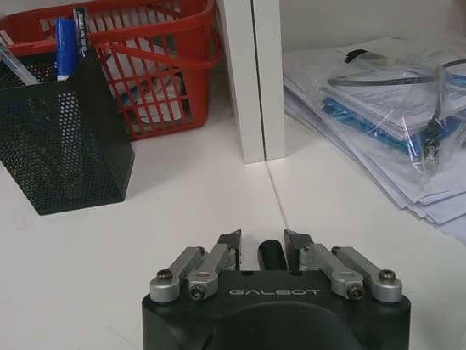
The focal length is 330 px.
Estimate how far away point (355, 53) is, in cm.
39.9
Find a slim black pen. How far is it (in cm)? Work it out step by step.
Location: (271, 252)
Edges: (258, 255), (283, 255)
Apparent size = 283 - 258 = 25 px
Physical size ~ 1.6 cm
Depth = focal length * physical size / apparent size = 330 * 1.6 / 25 = 21.1 cm
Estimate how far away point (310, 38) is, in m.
0.480
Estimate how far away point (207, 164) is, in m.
0.307
